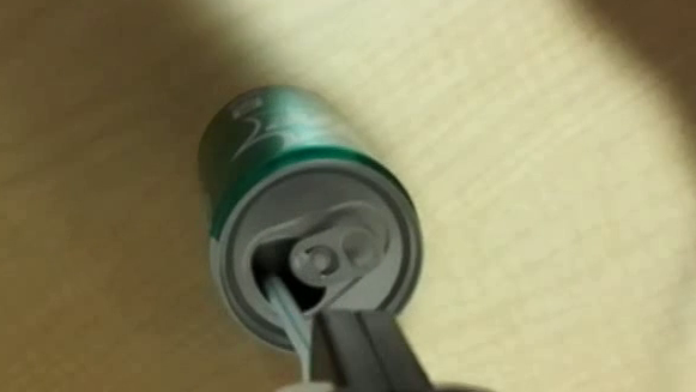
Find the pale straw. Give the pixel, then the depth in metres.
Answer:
(288,315), 0.222 metres

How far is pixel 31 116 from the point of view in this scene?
30.5cm

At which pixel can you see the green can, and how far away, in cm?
[276, 128], 25.2 cm

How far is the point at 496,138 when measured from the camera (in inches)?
13.36

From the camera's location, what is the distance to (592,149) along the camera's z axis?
348 millimetres

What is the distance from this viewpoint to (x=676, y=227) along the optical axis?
363 mm

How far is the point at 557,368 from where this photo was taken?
373mm

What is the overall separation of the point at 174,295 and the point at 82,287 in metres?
0.036

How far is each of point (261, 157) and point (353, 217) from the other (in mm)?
29

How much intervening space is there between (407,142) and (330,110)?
4.4cm

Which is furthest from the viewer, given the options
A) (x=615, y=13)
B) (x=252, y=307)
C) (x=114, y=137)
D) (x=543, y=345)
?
(x=543, y=345)

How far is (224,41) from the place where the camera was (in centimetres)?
31.1

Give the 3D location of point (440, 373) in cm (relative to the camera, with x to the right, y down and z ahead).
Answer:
(3.7, 7.2, 36.3)

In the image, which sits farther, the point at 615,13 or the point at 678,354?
the point at 678,354

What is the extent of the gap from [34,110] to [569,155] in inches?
7.75

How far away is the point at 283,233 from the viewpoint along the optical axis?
22.6 cm

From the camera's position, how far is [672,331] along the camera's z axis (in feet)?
1.237

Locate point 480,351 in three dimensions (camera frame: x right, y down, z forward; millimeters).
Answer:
(53, 63, 363)

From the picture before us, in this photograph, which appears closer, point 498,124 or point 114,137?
point 114,137
